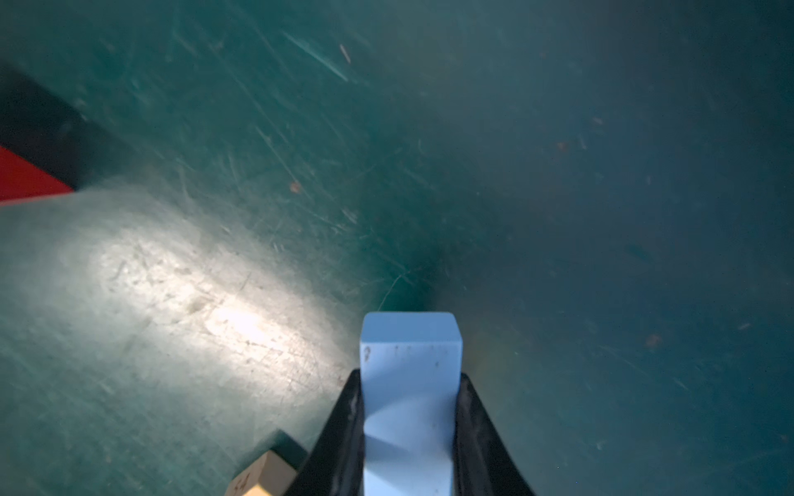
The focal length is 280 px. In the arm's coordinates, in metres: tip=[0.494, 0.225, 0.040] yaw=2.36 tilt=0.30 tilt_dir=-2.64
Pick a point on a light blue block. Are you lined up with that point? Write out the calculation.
Light blue block: pixel (410, 339)
Spot straight below the gripper: (409, 403)
Offset right in the picture ≈ -0.001 m
Offset up in the picture ≈ 0.027 m
Picture right, in the arm's axes = (cos(yaw), sin(yaw)) = (cos(2.36), sin(2.36)) = (-0.710, 0.704)
Picture up, in the arm's axes = (-sin(yaw), cos(yaw)) = (-0.704, -0.710)
Move = offset right · picture right + offset up · picture up = -0.001 · (-0.710, 0.704) + 0.027 · (-0.704, -0.710) = (-0.018, -0.020) m
Goal = tip + move = (0.494, 0.225) + (-0.018, -0.020) = (0.476, 0.205) m
Length of the move = √((-0.018)² + (-0.020)²) = 0.027 m
Lined up (within 0.02 m)? 0.027 ≥ 0.02, so no
